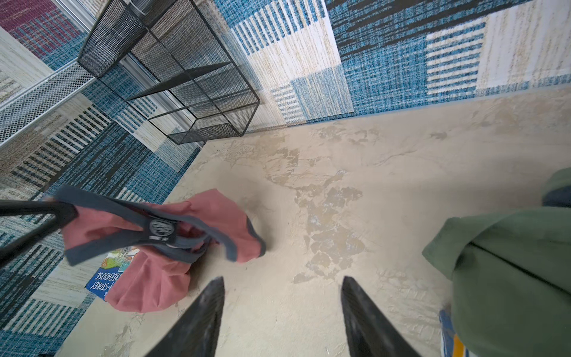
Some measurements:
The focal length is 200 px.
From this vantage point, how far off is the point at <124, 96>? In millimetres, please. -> about 658 mm
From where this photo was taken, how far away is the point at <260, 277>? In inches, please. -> about 13.3 in
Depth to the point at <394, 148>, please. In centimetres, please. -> about 35.3 cm
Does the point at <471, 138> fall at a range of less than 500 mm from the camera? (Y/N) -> Y
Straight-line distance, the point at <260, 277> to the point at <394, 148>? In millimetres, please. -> about 312 mm
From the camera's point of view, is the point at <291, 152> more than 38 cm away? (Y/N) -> Y
